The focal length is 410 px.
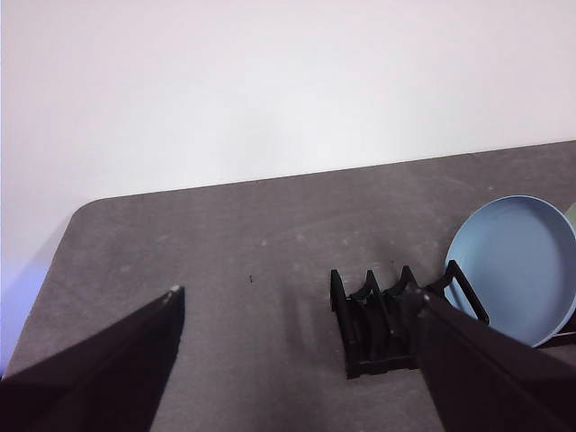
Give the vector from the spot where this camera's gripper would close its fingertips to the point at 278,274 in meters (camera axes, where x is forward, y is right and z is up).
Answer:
(0.543, -0.027, -0.070)

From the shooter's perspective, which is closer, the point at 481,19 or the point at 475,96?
the point at 481,19

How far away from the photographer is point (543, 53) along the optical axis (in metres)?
0.79

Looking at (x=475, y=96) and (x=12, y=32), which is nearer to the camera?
(x=12, y=32)

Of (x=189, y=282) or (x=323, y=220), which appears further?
(x=323, y=220)

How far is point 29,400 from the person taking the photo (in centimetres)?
6.5

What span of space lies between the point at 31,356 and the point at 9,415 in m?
0.64

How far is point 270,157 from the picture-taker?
0.86 meters

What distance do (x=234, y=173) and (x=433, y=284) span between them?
1.545ft

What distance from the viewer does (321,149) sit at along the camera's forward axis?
2.852 ft

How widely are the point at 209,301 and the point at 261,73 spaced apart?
1.368 feet

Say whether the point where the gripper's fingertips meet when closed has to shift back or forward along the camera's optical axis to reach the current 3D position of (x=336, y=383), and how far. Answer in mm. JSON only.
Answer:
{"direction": "forward", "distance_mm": 393}

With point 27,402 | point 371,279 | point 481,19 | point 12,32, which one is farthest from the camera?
point 481,19

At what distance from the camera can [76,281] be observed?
0.69 meters

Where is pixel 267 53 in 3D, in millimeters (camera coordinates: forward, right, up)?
(727, -48, 290)

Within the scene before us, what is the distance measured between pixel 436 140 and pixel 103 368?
902mm

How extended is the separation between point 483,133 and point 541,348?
0.51 metres

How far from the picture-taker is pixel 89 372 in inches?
3.18

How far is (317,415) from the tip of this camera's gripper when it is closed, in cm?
42.2

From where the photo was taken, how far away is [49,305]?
64.9cm

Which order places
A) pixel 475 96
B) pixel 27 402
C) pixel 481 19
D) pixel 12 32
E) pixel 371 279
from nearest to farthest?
pixel 27 402 < pixel 371 279 < pixel 12 32 < pixel 481 19 < pixel 475 96

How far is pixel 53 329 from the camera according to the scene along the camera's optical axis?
2.009 feet

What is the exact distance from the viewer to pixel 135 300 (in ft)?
2.13

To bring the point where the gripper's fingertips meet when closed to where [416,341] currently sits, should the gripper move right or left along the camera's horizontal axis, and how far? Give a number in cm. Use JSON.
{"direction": "right", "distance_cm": 3.6}

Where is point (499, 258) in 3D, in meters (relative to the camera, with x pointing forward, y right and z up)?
(0.559, 0.278, -0.057)

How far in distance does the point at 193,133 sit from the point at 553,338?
2.238 feet

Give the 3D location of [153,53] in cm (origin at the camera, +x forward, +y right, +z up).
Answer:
(70.0, -24.1, 27.8)
